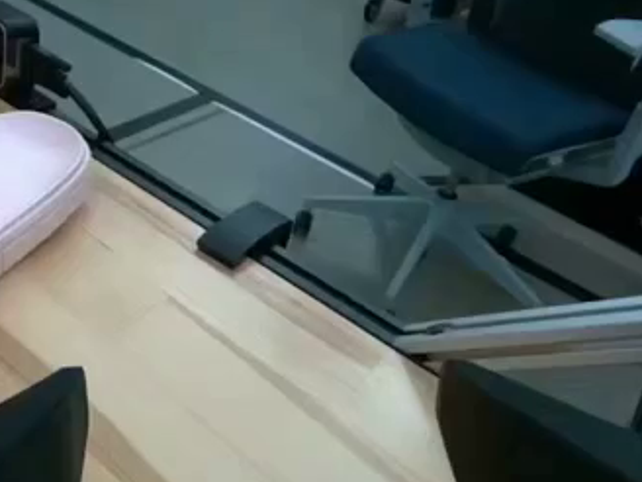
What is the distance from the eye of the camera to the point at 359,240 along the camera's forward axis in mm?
1873

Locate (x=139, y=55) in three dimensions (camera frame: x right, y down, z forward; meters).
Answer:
(-0.760, -0.775, 2.615)

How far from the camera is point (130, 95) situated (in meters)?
2.36

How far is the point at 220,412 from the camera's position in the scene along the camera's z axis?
270mm

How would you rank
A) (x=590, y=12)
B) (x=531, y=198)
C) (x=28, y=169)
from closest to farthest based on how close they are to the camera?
1. (x=28, y=169)
2. (x=590, y=12)
3. (x=531, y=198)

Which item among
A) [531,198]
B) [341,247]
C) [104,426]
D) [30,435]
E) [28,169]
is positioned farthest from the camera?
[531,198]

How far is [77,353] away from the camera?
0.27 m

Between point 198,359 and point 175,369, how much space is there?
13mm

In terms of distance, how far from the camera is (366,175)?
7.586ft

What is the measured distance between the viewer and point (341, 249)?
5.951ft

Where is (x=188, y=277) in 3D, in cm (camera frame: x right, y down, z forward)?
(-7.1, 1.9, 33.1)

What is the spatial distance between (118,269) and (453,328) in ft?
0.56

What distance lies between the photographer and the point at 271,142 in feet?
7.63

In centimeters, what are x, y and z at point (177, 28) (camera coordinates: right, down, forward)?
(-66.8, -97.9, 291.6)

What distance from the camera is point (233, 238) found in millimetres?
357

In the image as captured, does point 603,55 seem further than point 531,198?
No

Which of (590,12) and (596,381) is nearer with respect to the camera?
(596,381)

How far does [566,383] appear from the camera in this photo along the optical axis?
11.42 inches

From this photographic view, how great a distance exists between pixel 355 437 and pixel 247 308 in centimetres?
8.6

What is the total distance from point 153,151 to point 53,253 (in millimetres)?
1844

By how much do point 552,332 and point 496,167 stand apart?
115.4cm

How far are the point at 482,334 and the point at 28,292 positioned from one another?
0.21 m
